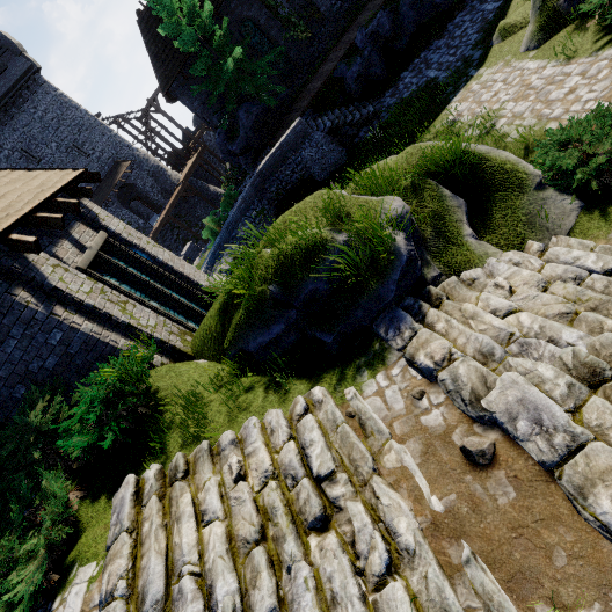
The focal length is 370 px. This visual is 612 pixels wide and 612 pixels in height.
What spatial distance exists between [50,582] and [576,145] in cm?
1017

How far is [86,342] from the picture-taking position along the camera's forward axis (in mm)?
6938

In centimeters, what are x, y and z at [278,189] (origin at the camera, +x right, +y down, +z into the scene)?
(-134, -554, 1800)

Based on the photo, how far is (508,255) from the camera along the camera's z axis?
619cm

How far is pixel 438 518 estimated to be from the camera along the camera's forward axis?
11.5 ft

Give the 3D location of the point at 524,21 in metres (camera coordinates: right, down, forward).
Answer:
(6.68, -8.70, 12.12)

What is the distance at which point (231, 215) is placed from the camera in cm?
1734

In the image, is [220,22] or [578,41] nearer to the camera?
[578,41]

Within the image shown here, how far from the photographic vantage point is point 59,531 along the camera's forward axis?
452 cm

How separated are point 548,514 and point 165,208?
3846cm

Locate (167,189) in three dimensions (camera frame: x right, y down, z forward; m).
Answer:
(-13.90, -11.56, 37.04)

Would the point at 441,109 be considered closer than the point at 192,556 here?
No

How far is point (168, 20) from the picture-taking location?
775 inches

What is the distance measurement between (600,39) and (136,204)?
4214 cm

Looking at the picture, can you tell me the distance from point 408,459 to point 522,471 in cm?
108

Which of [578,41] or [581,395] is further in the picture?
[578,41]

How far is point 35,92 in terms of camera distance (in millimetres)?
31199

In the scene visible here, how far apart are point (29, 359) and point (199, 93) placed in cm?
2163

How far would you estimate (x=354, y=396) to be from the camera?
5142 millimetres

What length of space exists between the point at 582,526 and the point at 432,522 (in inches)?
46.1

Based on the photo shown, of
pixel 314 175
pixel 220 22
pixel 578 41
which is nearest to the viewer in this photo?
pixel 578 41

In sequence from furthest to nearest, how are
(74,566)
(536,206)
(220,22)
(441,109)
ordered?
(220,22) > (441,109) > (536,206) > (74,566)

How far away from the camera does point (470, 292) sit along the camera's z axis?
18.5 ft
